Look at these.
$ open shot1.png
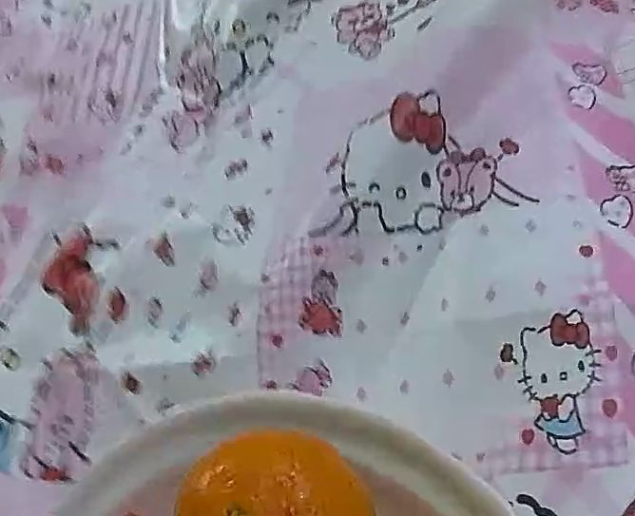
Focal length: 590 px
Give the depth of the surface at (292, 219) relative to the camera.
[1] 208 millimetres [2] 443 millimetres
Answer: 1
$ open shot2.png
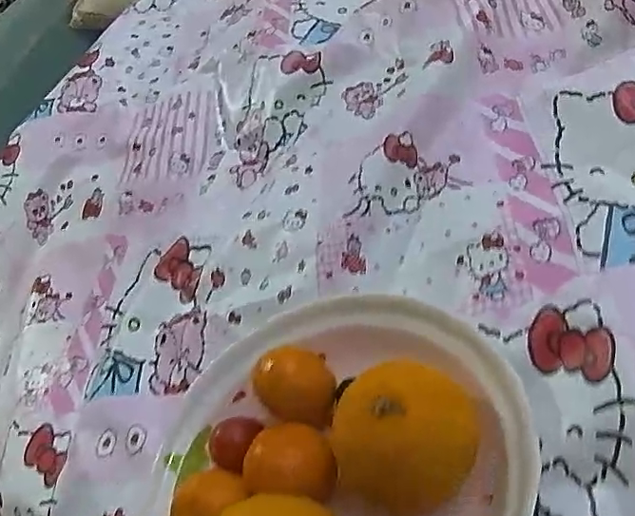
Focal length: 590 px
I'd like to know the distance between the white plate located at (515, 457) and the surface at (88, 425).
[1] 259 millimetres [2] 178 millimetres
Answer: 1
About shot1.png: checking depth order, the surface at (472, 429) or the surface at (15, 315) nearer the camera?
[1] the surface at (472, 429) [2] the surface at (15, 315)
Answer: 1
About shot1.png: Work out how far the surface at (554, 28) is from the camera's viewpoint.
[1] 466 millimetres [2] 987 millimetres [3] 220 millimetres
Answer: 3
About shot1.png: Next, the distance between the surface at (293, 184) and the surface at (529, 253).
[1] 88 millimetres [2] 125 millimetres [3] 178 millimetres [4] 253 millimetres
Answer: 1
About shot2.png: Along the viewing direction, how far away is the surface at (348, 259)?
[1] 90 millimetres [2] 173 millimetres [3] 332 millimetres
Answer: 3
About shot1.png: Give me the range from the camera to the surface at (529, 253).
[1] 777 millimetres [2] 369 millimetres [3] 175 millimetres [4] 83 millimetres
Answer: 3
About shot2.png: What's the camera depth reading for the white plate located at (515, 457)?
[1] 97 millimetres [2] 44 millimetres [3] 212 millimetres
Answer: 3
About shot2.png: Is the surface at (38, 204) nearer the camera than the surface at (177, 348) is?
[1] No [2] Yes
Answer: 1
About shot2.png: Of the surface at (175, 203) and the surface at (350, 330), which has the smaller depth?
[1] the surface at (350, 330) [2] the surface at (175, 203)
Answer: 1
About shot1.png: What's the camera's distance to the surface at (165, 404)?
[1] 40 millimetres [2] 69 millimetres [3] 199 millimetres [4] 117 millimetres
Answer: 3
